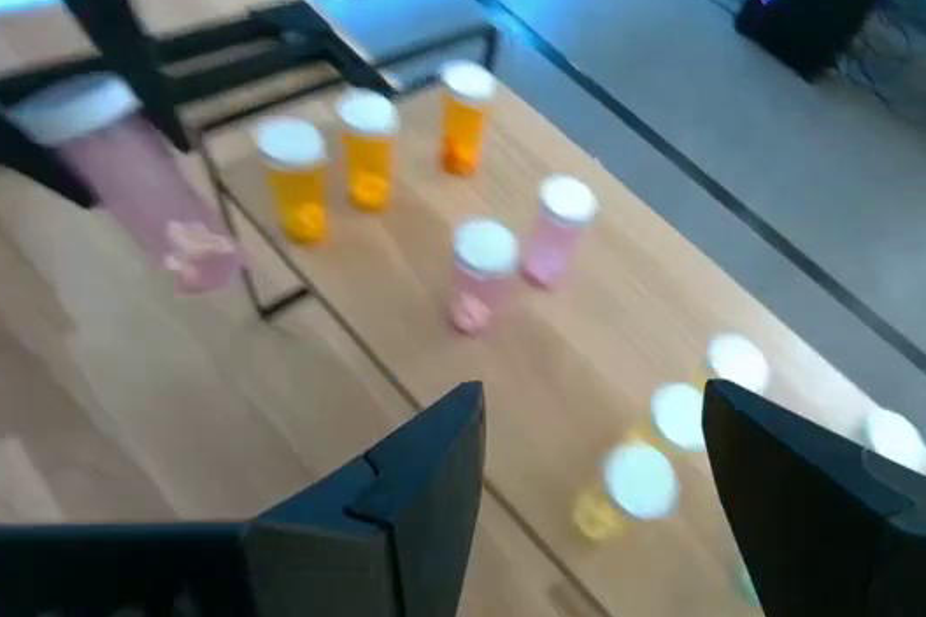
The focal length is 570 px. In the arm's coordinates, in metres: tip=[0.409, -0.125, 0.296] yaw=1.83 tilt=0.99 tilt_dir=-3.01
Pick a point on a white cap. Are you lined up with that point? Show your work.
White cap: pixel (641, 482)
Going straight down, the gripper lands at: (504, 566)
Offset right in the picture ≈ 0.041 m
Offset up in the picture ≈ 0.018 m
Picture right, in the arm's axes = (cos(yaw), sin(yaw)) = (cos(1.83), sin(1.83)) = (-0.256, 0.967)
Picture up, in the arm's axes = (-sin(yaw), cos(yaw)) = (-0.967, -0.256)
Move = offset right × picture right + offset up × picture up = 0.041 × (-0.256, 0.967) + 0.018 × (-0.967, -0.256) = (-0.028, 0.035) m
New position = tip + move = (0.409, -0.125) + (-0.028, 0.035) = (0.381, -0.090) m
Distance to move = √((-0.028)² + 0.035²) = 0.045 m
Lined up (within 0.02 m)? 0.045 ≥ 0.02, so no
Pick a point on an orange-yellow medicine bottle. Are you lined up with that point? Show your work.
Orange-yellow medicine bottle: pixel (365, 109)
Going straight down, the gripper lands at: (504, 566)
Offset right in the picture ≈ -0.085 m
Offset up in the picture ≈ 0.185 m
Picture right, in the arm's axes = (cos(yaw), sin(yaw)) = (cos(1.83), sin(1.83)) = (-0.256, 0.967)
Picture up, in the arm's axes = (-sin(yaw), cos(yaw)) = (-0.967, -0.256)
Move = offset right × picture right + offset up × picture up = -0.085 × (-0.256, 0.967) + 0.185 × (-0.967, -0.256) = (-0.157, -0.130) m
New position = tip + move = (0.409, -0.125) + (-0.157, -0.130) = (0.252, -0.255) m
Distance to move = √((-0.157)² + (-0.130)²) = 0.204 m
Lined up (within 0.02 m)? 0.204 ≥ 0.02, so no
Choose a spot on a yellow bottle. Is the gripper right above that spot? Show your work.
Yellow bottle: pixel (286, 137)
Going straight down, the gripper lands at: (504, 566)
Offset right in the picture ≈ -0.115 m
Offset up in the picture ≈ 0.159 m
Picture right, in the arm's axes = (cos(yaw), sin(yaw)) = (cos(1.83), sin(1.83)) = (-0.256, 0.967)
Picture up, in the arm's axes = (-sin(yaw), cos(yaw)) = (-0.967, -0.256)
Move = offset right × picture right + offset up × picture up = -0.115 × (-0.256, 0.967) + 0.159 × (-0.967, -0.256) = (-0.124, -0.152) m
New position = tip + move = (0.409, -0.125) + (-0.124, -0.152) = (0.285, -0.277) m
Distance to move = √((-0.124)² + (-0.152)²) = 0.196 m
Lined up (within 0.02 m)? 0.196 ≥ 0.02, so no
